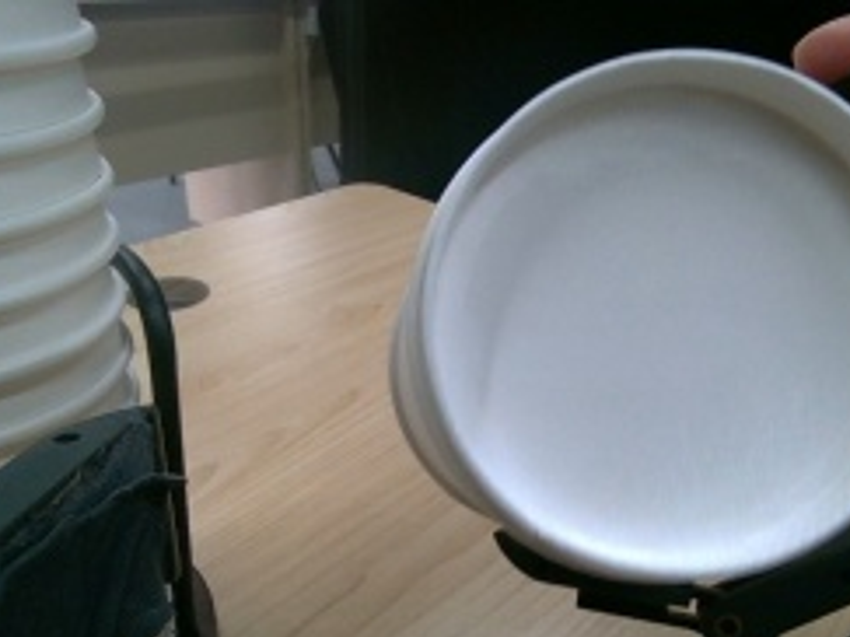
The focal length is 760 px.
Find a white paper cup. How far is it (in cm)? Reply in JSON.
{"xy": [673, 348], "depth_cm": 9.8}
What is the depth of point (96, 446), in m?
0.083
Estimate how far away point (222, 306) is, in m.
0.455
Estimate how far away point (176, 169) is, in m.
1.750
